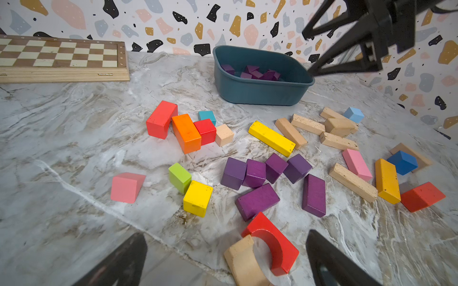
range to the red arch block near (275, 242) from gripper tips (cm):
11.8
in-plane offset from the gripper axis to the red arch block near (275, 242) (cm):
right: 5.6, then down: 8.7
